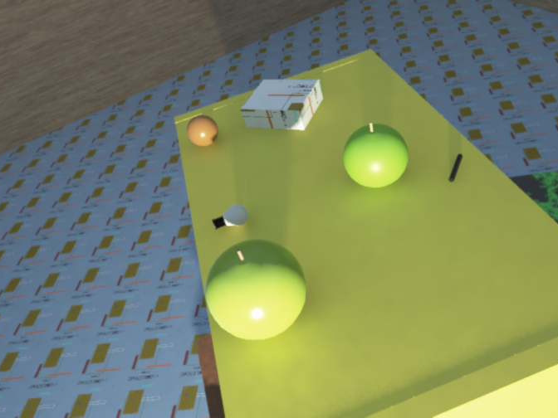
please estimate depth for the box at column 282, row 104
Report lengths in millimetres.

589 mm

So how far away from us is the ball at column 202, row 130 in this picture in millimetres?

591 mm

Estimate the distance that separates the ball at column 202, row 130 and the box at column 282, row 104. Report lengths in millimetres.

106 mm

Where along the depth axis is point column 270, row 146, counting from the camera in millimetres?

582 mm

